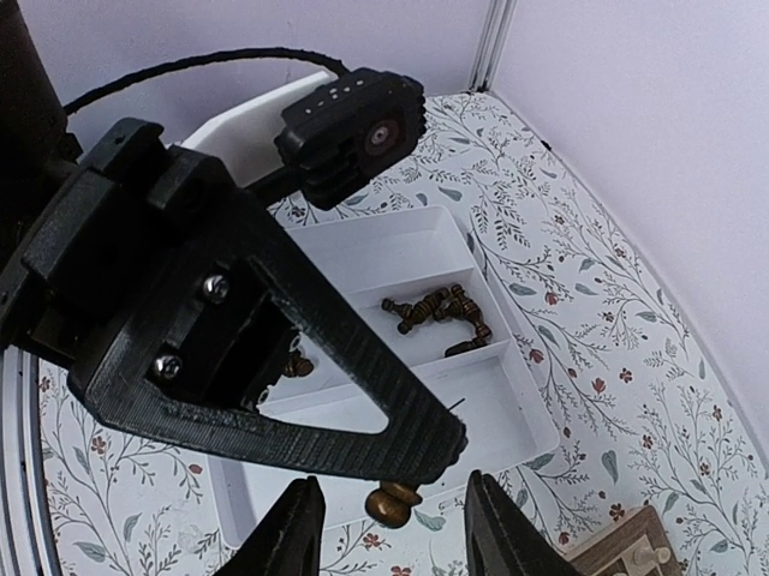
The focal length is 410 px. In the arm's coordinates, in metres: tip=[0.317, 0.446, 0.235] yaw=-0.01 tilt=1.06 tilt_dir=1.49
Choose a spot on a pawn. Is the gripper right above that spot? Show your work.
Pawn: pixel (391, 503)
Spot straight below the gripper: (391, 494)
Offset right in the image ~ -0.002 m
Offset up in the image ~ -0.004 m
Image right, in the arm's axes = (cos(yaw), sin(yaw)) = (cos(-0.01), sin(-0.01)) = (1.000, -0.010)
Image up, in the arm's axes = (-sin(yaw), cos(yaw)) = (0.010, 1.000)
Move = offset right * image right + offset up * image up = -0.002 * (1.000, -0.010) + (-0.004) * (0.010, 1.000) = (-0.002, -0.004) m
Target = tip + move = (0.317, 0.446) + (-0.002, -0.004) = (0.315, 0.442) m
Distance to move = sqrt((-0.002)**2 + (-0.004)**2) = 0.004 m
Lined up (within 0.02 m)? 0.004 < 0.02, so yes
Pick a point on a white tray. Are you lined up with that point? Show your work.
White tray: pixel (399, 255)
Spot straight below the gripper: (391, 494)
Offset right in the image ~ 0.037 m
Offset up in the image ~ 0.255 m
Image right, in the arm's axes = (cos(yaw), sin(yaw)) = (cos(-0.01), sin(-0.01)) = (1.000, -0.010)
Image up, in the arm's axes = (-sin(yaw), cos(yaw)) = (0.010, 1.000)
Move = offset right * image right + offset up * image up = 0.037 * (1.000, -0.010) + 0.255 * (0.010, 1.000) = (0.040, 0.255) m
Target = tip + move = (0.317, 0.446) + (0.040, 0.255) = (0.357, 0.701) m
Distance to move = sqrt(0.040**2 + 0.255**2) = 0.258 m
Lined up (within 0.02 m)? 0.258 >= 0.02, so no
